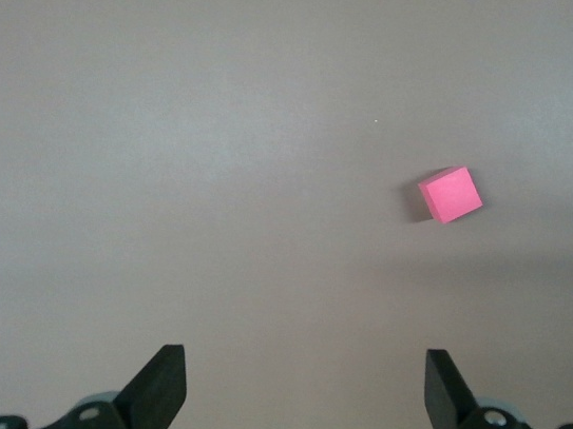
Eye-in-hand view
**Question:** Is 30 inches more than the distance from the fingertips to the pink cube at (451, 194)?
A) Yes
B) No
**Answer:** A

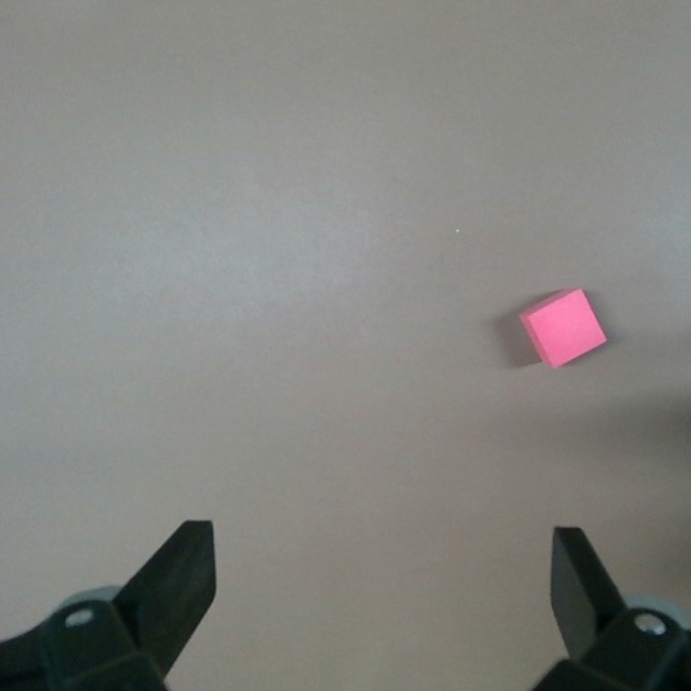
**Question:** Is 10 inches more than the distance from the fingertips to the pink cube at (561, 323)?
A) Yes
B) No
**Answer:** B

